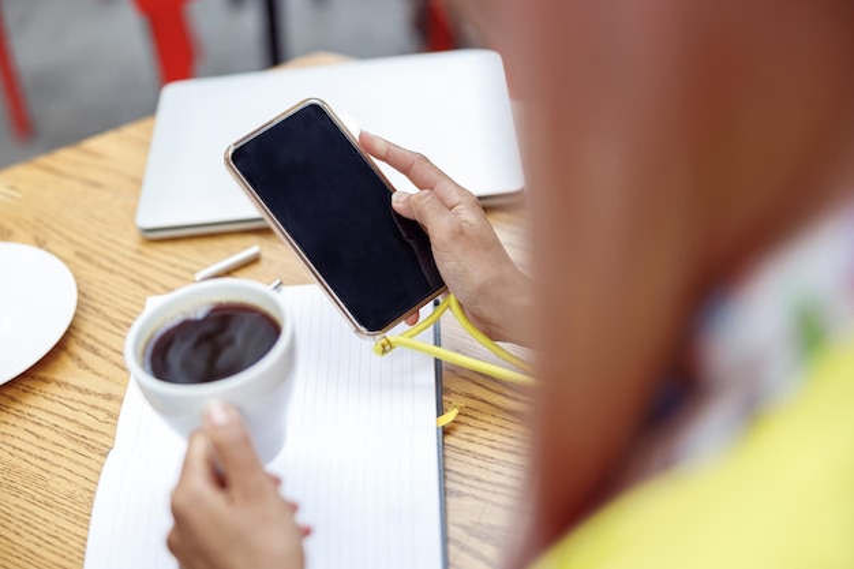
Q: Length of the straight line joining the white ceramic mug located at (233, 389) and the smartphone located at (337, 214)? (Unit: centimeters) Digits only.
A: 18.7
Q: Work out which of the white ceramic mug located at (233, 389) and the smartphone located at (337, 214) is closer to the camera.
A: white ceramic mug
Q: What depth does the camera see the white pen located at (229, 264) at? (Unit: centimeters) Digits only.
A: 90.3
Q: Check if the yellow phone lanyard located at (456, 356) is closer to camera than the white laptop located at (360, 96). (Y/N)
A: Y
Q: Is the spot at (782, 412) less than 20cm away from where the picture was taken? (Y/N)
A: N
